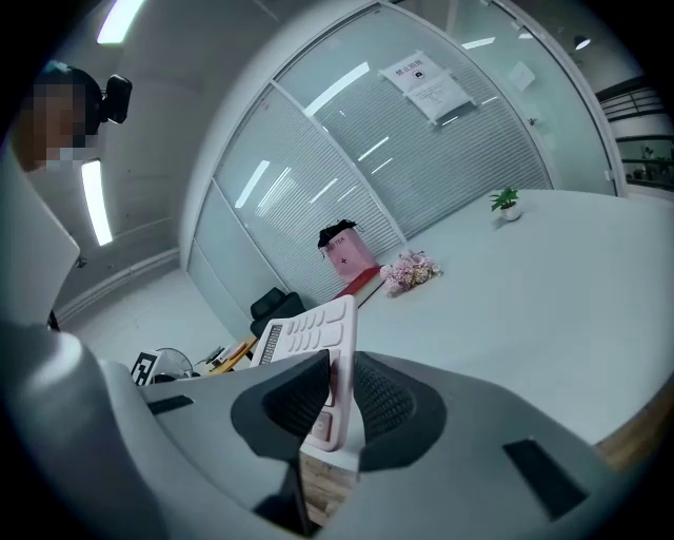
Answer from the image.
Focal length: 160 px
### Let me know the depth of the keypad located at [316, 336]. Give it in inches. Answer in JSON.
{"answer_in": 5.0}

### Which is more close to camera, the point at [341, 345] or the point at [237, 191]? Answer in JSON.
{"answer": "point at [341, 345]"}

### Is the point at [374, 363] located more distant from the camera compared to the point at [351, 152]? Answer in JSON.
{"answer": false}

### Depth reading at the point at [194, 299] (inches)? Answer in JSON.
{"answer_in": 95.3}

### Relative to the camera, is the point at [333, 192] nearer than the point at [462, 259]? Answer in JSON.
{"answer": false}

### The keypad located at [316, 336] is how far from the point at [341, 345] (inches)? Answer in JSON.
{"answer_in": 0.9}

